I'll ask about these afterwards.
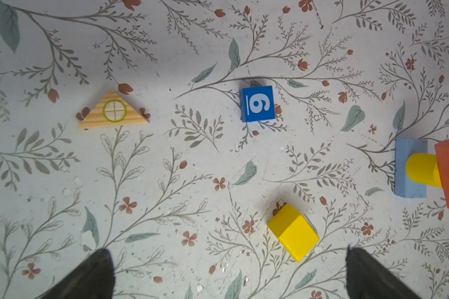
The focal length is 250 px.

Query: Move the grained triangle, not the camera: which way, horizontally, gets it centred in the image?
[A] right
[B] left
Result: A
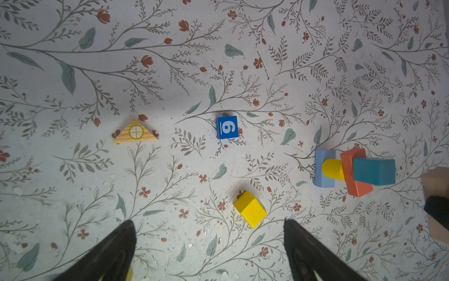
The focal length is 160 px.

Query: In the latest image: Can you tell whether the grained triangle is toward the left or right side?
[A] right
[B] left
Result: B
